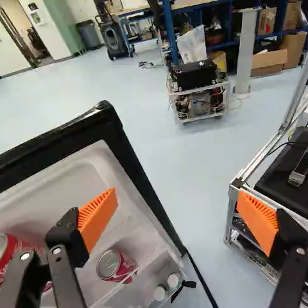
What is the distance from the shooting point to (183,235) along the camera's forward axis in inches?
31.85

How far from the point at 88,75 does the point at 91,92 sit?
4.143 feet

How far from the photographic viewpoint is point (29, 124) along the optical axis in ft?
8.630

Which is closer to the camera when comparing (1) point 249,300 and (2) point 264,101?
(1) point 249,300

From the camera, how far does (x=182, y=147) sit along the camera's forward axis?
132.2cm

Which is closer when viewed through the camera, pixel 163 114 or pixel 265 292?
pixel 265 292

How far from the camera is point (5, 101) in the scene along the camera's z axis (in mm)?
4019

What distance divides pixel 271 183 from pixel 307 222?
0.130 meters

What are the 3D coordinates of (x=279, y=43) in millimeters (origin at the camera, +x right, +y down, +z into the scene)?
(1656, -1482, 1817)

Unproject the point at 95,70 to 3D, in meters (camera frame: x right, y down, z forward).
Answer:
(-1.411, -2.041, 4.128)

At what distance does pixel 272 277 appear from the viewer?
54.9cm

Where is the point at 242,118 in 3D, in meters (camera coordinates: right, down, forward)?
(0.853, -0.338, 1.370)

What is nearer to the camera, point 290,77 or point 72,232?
point 72,232

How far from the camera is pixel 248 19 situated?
4.245 feet

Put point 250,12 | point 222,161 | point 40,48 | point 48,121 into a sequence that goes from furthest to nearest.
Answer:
point 40,48, point 48,121, point 250,12, point 222,161

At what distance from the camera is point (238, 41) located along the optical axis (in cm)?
177.7

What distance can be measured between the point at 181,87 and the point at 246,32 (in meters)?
0.894

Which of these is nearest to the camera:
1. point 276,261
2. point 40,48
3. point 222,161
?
point 276,261

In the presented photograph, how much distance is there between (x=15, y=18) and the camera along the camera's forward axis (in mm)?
5974

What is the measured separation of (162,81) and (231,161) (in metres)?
1.988

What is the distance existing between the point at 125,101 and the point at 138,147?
113.2cm

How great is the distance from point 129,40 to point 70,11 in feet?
12.752

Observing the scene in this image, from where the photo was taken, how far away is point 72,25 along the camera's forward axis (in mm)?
6246
